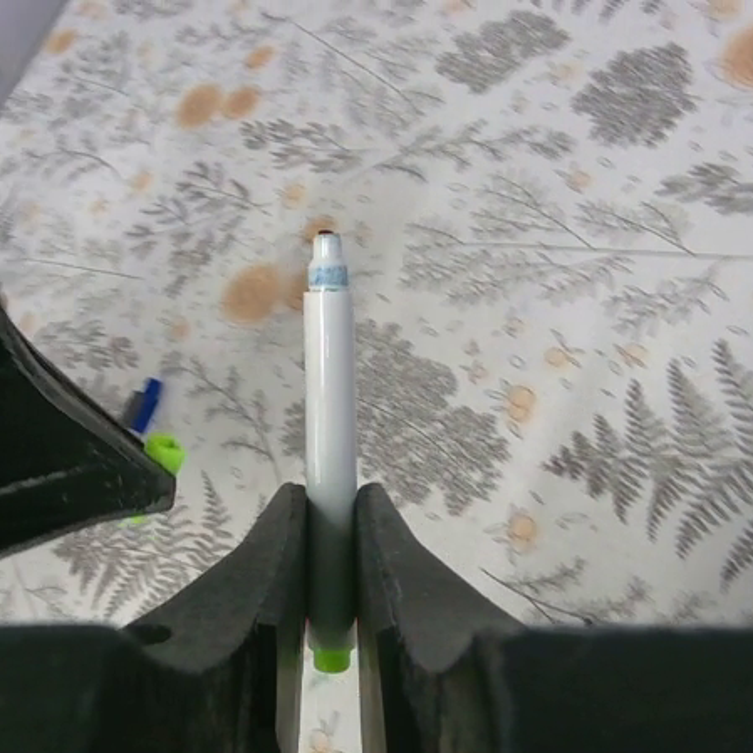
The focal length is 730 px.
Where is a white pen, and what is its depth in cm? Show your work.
Position in the image: (331, 423)
Opposite edges: (328, 232), (333, 671)
Size in pixels = sqrt((333 - 328)^2 + (671 - 232)^2) = 439 px
Actual size: about 7.9 cm
Depth = focal length * actual size / size in pixels = 730 * 7.9 / 439 = 13.1 cm
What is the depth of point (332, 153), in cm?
44.2
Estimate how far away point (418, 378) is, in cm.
35.9
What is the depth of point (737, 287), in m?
0.305
